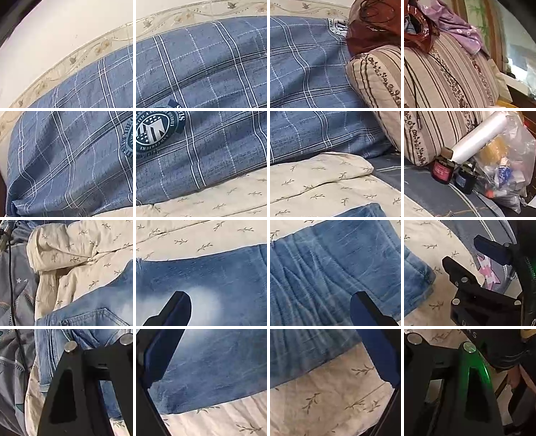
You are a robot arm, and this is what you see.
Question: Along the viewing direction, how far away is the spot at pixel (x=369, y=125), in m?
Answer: 0.536 metres

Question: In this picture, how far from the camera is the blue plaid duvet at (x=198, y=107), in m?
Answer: 0.425 metres

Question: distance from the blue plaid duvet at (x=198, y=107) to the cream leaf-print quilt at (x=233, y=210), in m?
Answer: 0.252 metres

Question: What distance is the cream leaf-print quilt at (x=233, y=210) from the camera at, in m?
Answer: 0.399 metres

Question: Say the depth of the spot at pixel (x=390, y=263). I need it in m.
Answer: 0.259 metres

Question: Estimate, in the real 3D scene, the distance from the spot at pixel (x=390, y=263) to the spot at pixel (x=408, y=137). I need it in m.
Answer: 0.338 metres

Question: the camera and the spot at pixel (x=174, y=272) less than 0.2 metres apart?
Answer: nope

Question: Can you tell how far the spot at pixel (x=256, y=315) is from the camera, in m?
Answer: 0.233 metres

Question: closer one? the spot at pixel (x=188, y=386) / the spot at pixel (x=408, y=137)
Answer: the spot at pixel (x=188, y=386)

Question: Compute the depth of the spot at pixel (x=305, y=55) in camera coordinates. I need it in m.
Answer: 0.450 metres

